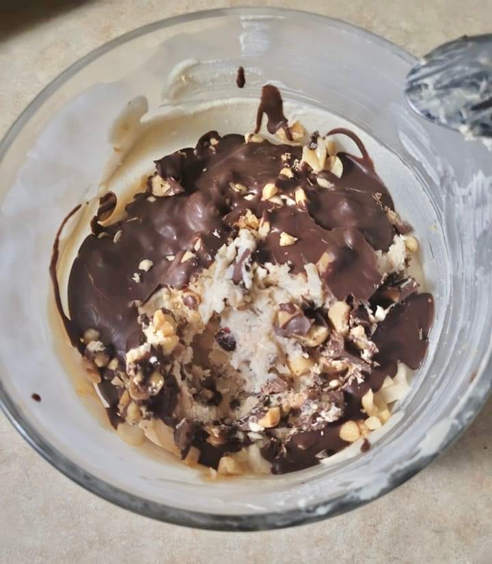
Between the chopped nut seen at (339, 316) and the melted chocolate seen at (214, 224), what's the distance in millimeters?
73 millimetres.
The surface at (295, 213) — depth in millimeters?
428 millimetres.
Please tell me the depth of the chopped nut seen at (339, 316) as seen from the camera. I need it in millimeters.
411 millimetres.
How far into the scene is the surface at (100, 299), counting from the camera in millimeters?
428 millimetres.
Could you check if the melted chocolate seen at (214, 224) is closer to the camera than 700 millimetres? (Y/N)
Y.
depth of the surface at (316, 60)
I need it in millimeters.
441 millimetres.
